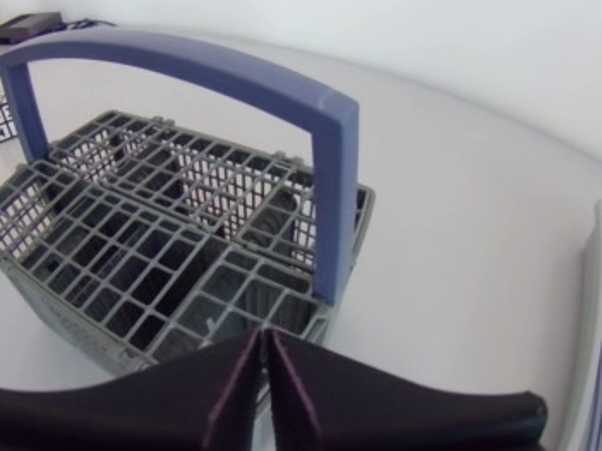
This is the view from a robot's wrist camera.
Need depth of the point at column 42, row 189 from the camera. (in metres) Answer: About 0.201m.
ok so the point at column 54, row 124 and the point at column 306, row 276, which one is further away from the camera in this shot Answer: The point at column 54, row 124.
The point at column 36, row 348 or the point at column 530, row 323: which one is farther away from the camera? Answer: The point at column 530, row 323.
